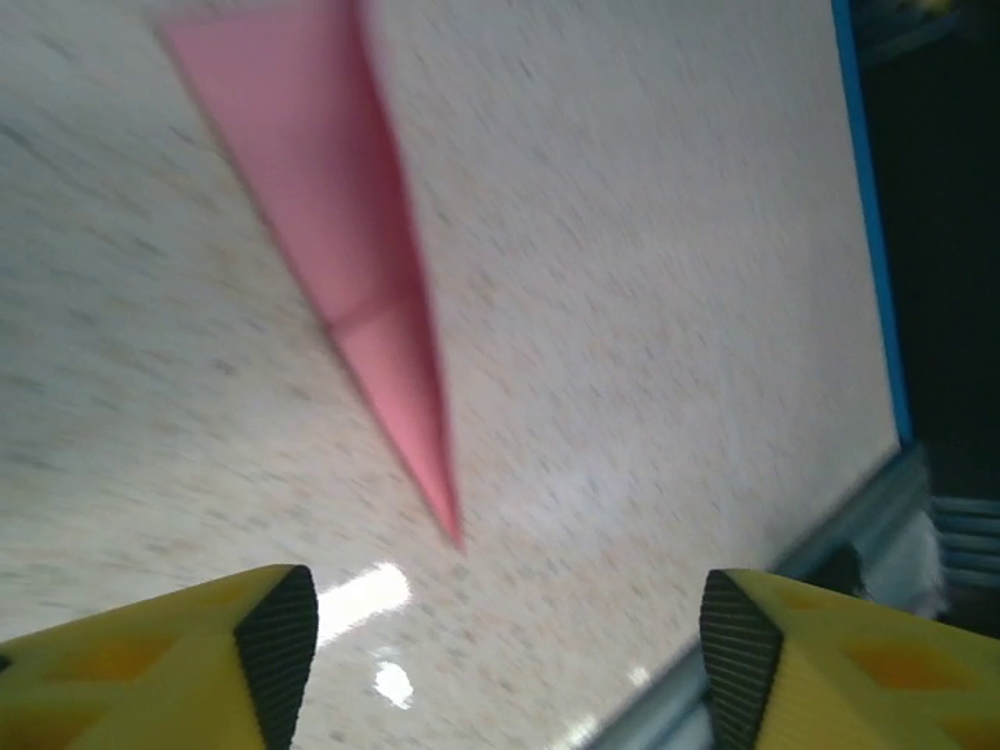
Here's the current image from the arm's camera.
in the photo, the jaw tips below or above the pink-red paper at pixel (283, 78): below
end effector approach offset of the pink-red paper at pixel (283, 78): 5.8 inches
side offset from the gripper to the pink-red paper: left: 2.9 inches
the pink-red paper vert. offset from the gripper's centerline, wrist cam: up: 2.7 inches
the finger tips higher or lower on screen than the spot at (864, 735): higher
